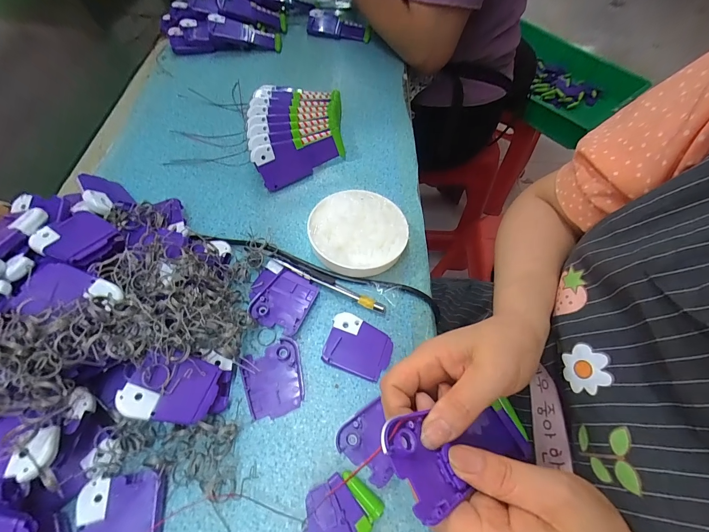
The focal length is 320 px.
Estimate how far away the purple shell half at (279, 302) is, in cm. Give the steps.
Edges: (252, 285), (306, 315)
True span parallel to the image plane ≈ 6.2 cm
Span in pixels = √((306 - 252)² + (315 - 285)²) = 62 px
Depth = focal length · true span / span in pixels = 320 · 6.2 / 62 = 32.0 cm
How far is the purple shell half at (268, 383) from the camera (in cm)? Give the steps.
Edges: (268, 346), (284, 415)
True span parallel to the image plane ≈ 6.4 cm
Span in pixels = √((284 - 268)² + (415 - 346)²) = 71 px
Depth = focal length · true span / span in pixels = 320 · 6.4 / 71 = 28.8 cm
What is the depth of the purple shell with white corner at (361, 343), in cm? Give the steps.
Edges: (328, 334), (390, 359)
True span parallel to the image plane ≈ 6.4 cm
Span in pixels = √((390 - 328)² + (359 - 334)²) = 67 px
Depth = focal length · true span / span in pixels = 320 · 6.4 / 67 = 30.6 cm
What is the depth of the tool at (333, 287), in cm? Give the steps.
Edges: (276, 258), (385, 311)
True span parallel to the image plane ≈ 12.4 cm
Span in pixels = √((385 - 276)² + (311 - 258)²) = 121 px
Depth = focal length · true span / span in pixels = 320 · 12.4 / 121 = 32.8 cm
